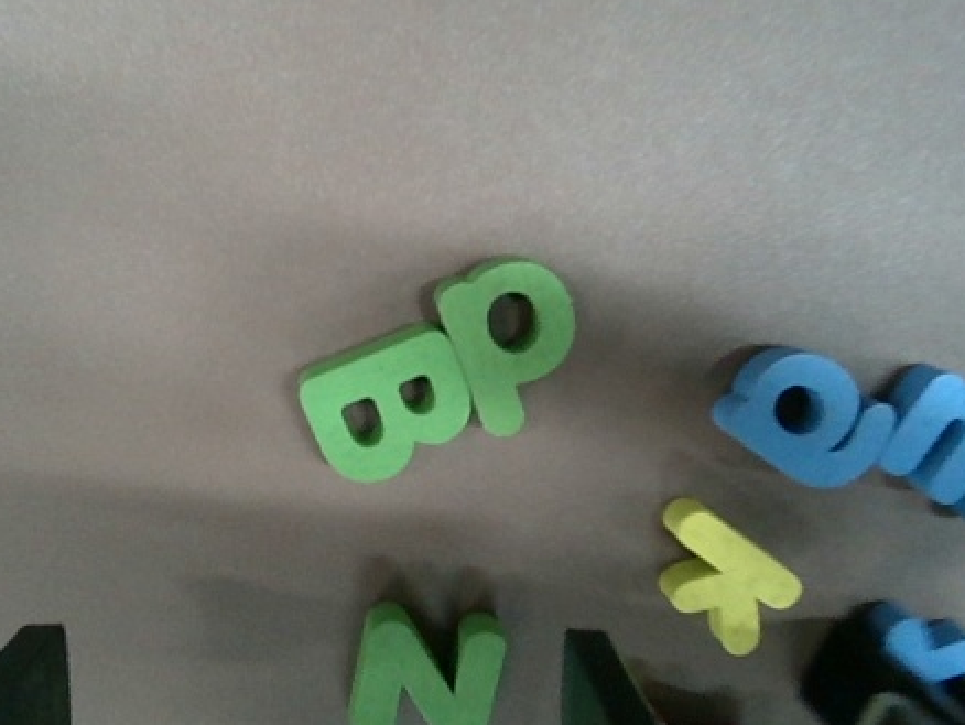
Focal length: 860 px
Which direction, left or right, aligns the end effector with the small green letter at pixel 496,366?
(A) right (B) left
A
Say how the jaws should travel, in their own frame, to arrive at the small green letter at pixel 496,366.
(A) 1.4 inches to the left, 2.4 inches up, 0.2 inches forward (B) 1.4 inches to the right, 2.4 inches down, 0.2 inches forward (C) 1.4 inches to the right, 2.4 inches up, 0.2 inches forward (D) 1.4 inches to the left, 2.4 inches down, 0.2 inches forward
C
